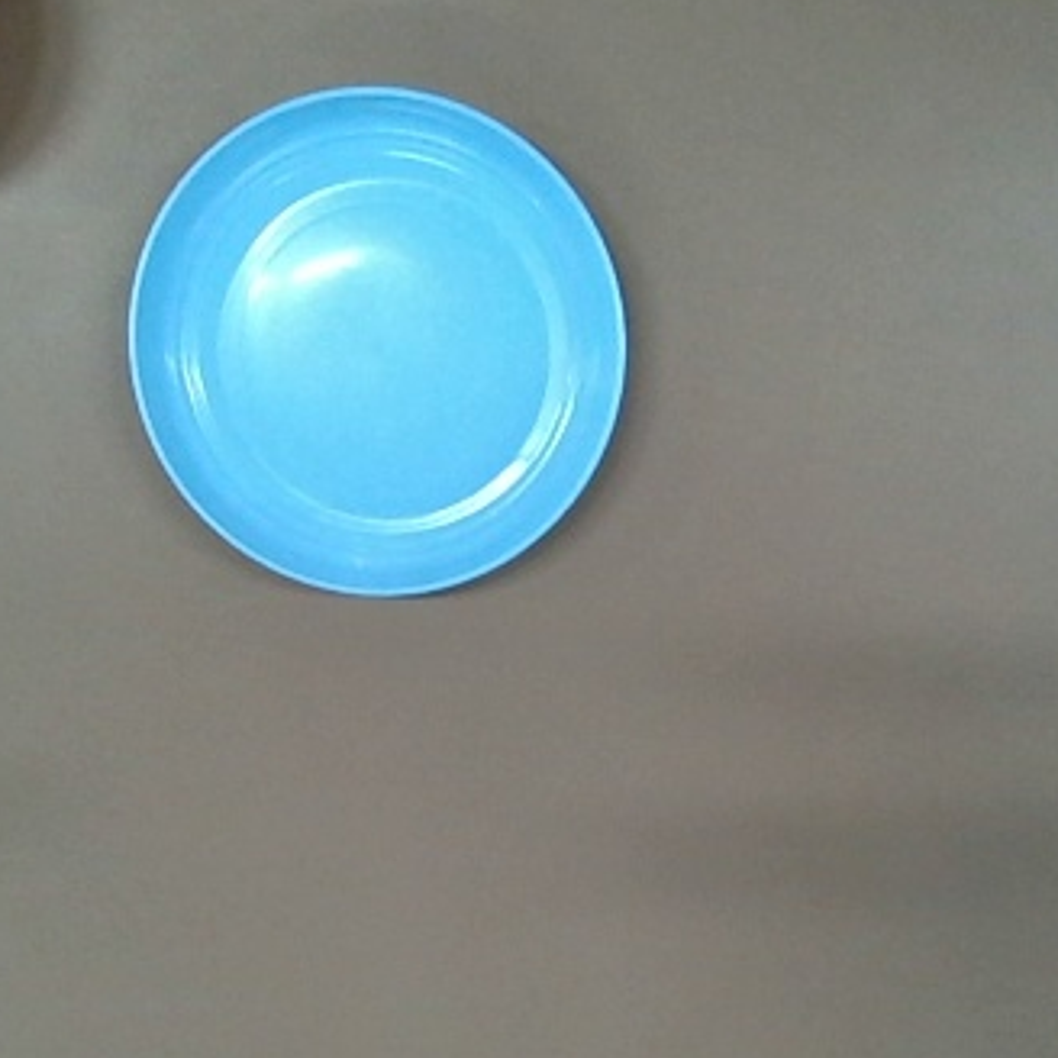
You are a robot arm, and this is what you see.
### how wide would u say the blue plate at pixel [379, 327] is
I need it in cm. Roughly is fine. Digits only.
20

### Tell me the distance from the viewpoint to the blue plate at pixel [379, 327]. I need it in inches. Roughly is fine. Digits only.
20

